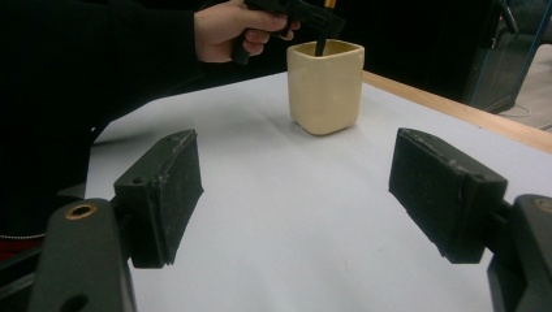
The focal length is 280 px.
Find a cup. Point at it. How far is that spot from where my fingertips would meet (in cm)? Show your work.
Where the fingertips would meet: at (297, 172), depth ≈ 11.2 cm
Cup: at (324, 77), depth ≈ 34.6 cm
Forward = object depth - fingertip depth = 34.6 - 11.2 = 23.4 cm
Right of the fingertips ≈ 5.1 cm
Down from the fingertips ≈ -10.3 cm
Distance = √(forward² + right² + down²) = √(23.4² + 5.1² + (-10.3)²) = 26.1 cm
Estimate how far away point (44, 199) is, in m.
0.344
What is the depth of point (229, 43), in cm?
38.7
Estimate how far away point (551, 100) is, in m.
2.052
